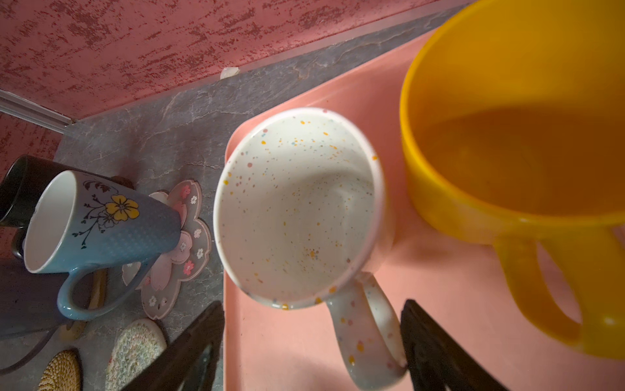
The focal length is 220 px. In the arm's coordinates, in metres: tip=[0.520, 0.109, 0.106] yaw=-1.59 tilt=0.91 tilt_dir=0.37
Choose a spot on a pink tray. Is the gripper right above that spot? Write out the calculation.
Pink tray: pixel (281, 351)
Going straight down, the gripper lands at: (306, 315)
Gap right in the image ≈ -0.066 m
Gap up in the image ≈ -0.038 m
Image right, in the arm's axes = (cos(yaw), sin(yaw)) = (cos(-1.59), sin(-1.59)) = (-0.019, -1.000)
Image up, in the arm's axes = (-sin(yaw), cos(yaw)) = (1.000, -0.019)
Move = gap right · image right + gap up · image up = -0.066 · (-0.019, -1.000) + (-0.038) · (1.000, -0.019) = (-0.037, 0.067) m
Goal = tip + move = (0.520, 0.109) + (-0.037, 0.067) = (0.483, 0.176) m
Length of the move = √((-0.037)² + 0.067²) = 0.077 m
Lined up (within 0.02 m)? 0.077 ≥ 0.02, so no
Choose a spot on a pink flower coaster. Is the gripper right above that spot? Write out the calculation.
Pink flower coaster: pixel (181, 264)
Going straight down, the gripper lands at: (306, 315)
Gap right in the image ≈ -0.203 m
Gap up in the image ≈ 0.029 m
Image right, in the arm's axes = (cos(yaw), sin(yaw)) = (cos(-1.59), sin(-1.59)) = (-0.019, -1.000)
Image up, in the arm's axes = (-sin(yaw), cos(yaw)) = (1.000, -0.019)
Move = gap right · image right + gap up · image up = -0.203 · (-0.019, -1.000) + 0.029 · (1.000, -0.019) = (0.033, 0.202) m
Goal = tip + move = (0.520, 0.109) + (0.033, 0.202) = (0.553, 0.311) m
Length of the move = √(0.033² + 0.202²) = 0.205 m
Lined up (within 0.02 m)? 0.205 ≥ 0.02, so no
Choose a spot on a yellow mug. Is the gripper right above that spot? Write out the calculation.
Yellow mug: pixel (504, 181)
Going straight down, the gripper lands at: (306, 315)
Gap right in the image ≈ 0.105 m
Gap up in the image ≈ 0.067 m
Image right, in the arm's axes = (cos(yaw), sin(yaw)) = (cos(-1.59), sin(-1.59)) = (-0.019, -1.000)
Image up, in the arm's axes = (-sin(yaw), cos(yaw)) = (1.000, -0.019)
Move = gap right · image right + gap up · image up = 0.105 · (-0.019, -1.000) + 0.067 · (1.000, -0.019) = (0.065, -0.106) m
Goal = tip + move = (0.520, 0.109) + (0.065, -0.106) = (0.585, 0.003) m
Length of the move = √(0.065² + (-0.106)²) = 0.124 m
Lined up (within 0.02 m)? 0.124 ≥ 0.02, so no
